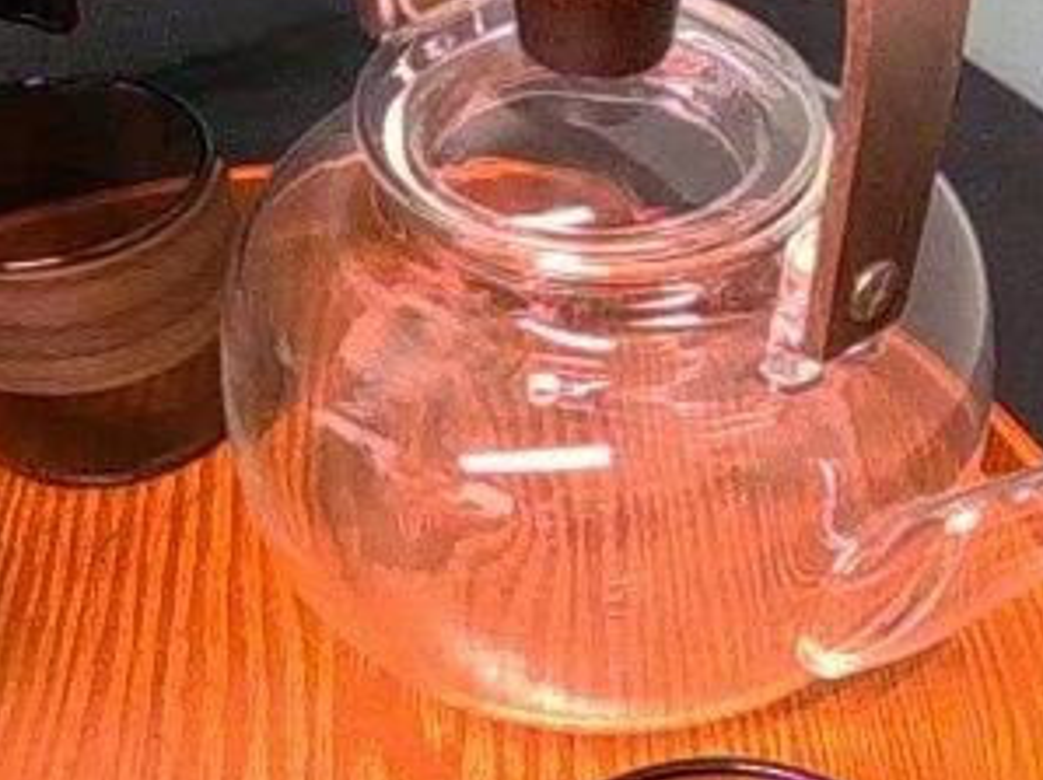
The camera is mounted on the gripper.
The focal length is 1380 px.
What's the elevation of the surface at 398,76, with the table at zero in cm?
9.8 centimetres
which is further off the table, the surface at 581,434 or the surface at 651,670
the surface at 581,434
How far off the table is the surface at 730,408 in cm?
7.7 centimetres
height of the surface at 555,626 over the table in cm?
4.1 centimetres
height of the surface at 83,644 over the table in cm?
0.0 centimetres
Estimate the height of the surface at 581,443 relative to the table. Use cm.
7.1 centimetres
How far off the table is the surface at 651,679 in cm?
3.0 centimetres
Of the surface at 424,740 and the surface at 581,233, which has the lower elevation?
the surface at 424,740
